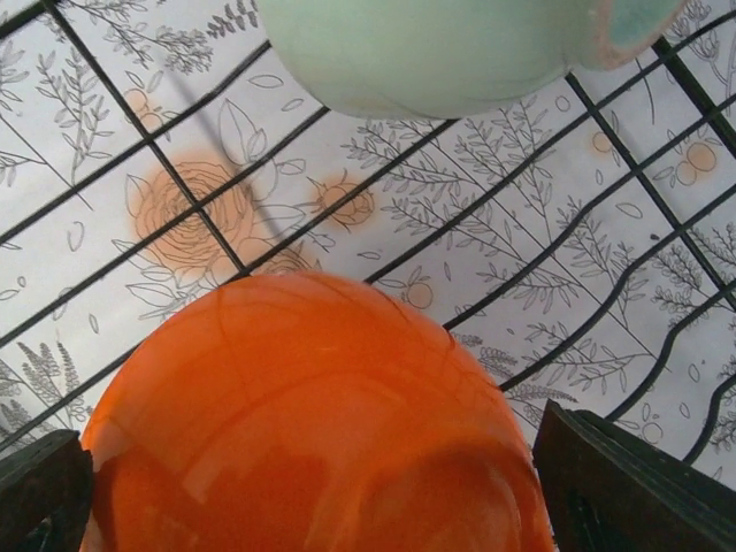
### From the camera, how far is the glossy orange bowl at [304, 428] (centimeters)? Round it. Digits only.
8

